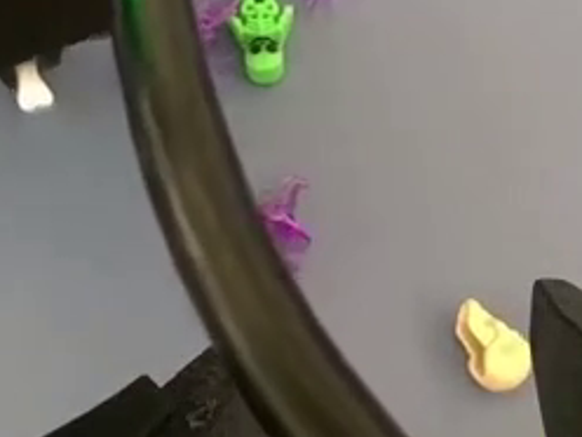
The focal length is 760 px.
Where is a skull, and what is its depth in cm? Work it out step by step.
Pixel: (496, 348)
Endpoints: (469, 377), (506, 325)
Span in pixels = sqrt((506 - 469)^2 + (377 - 325)^2) = 64 px
Actual span: about 1.7 cm
Depth = focal length * actual span / span in pixels = 760 * 1.7 / 64 = 20.2 cm
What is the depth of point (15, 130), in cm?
21.7
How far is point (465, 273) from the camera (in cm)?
21.4
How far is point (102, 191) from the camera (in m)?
0.21
